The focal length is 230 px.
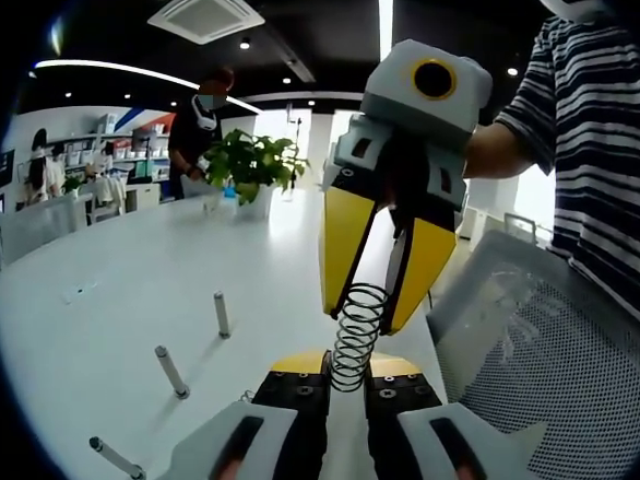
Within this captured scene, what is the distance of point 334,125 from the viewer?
4001 mm

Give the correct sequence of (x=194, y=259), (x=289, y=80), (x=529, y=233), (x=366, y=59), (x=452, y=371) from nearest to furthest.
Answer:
(x=452, y=371), (x=194, y=259), (x=529, y=233), (x=366, y=59), (x=289, y=80)

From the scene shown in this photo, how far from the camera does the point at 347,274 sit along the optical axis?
7.7 centimetres

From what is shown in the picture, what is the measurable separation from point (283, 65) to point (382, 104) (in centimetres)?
411.7

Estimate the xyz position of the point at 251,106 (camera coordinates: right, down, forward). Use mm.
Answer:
(-1519, -2894, 4266)

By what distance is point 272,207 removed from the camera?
3.540 feet

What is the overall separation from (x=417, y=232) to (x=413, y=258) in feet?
0.041

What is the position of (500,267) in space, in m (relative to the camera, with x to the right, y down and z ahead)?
(0.239, 0.034, 0.237)

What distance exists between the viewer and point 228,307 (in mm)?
306

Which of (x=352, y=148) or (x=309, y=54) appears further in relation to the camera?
(x=309, y=54)

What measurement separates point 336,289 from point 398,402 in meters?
0.048

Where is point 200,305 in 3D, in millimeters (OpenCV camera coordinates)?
(-179, 94, 299)

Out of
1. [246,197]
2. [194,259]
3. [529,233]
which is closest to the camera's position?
[194,259]

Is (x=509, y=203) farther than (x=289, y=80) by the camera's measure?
No

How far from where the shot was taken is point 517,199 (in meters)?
2.603

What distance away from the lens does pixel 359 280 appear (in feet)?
1.407

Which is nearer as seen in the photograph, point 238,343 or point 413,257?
point 413,257

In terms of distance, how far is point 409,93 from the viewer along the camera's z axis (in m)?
0.115

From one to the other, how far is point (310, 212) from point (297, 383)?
0.974 meters

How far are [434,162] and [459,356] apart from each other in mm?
251

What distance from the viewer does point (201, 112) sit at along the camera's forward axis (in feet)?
3.491

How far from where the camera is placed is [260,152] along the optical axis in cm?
72.0

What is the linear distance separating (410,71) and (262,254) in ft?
1.555
